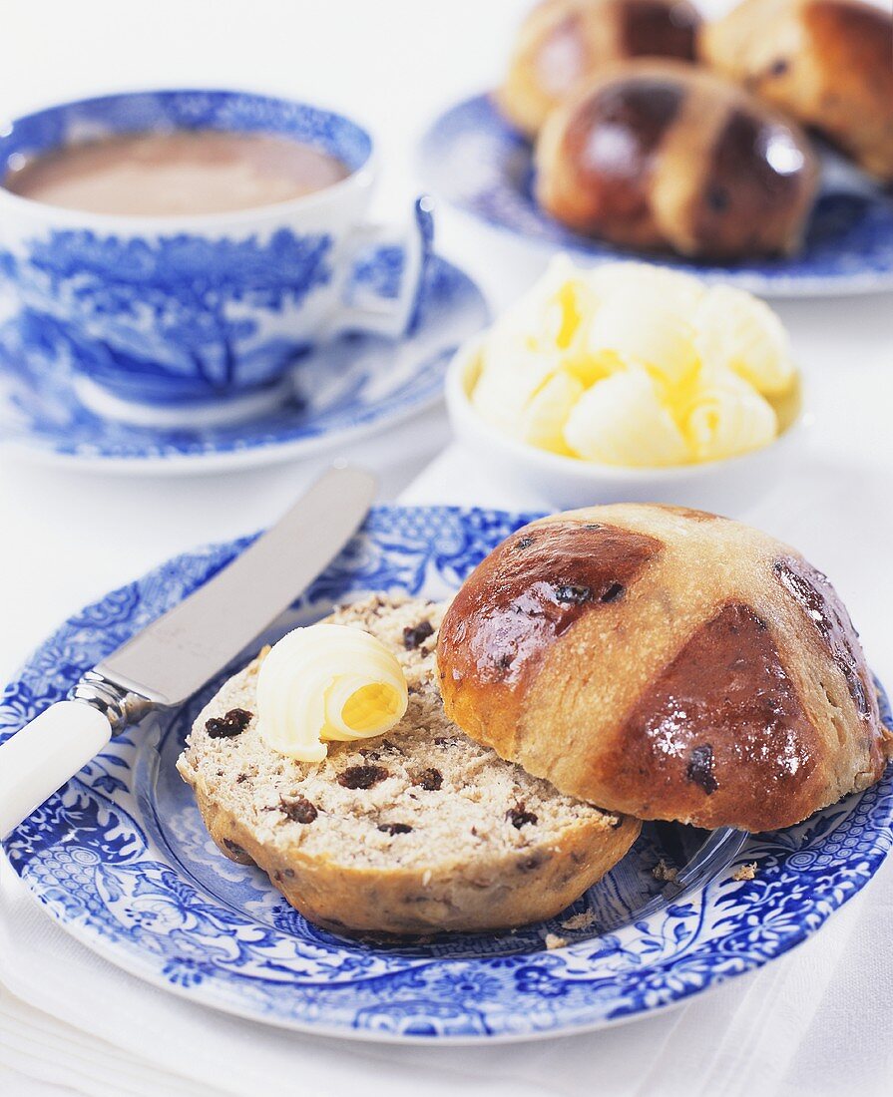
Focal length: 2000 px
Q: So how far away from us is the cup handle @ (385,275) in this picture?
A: 57.6 cm
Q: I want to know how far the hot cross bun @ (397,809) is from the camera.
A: 37.3 cm
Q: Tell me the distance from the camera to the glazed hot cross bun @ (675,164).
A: 56.2 cm
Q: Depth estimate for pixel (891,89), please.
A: 59.2 cm
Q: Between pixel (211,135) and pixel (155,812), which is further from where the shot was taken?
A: pixel (211,135)
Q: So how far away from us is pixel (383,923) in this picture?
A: 36.2 cm
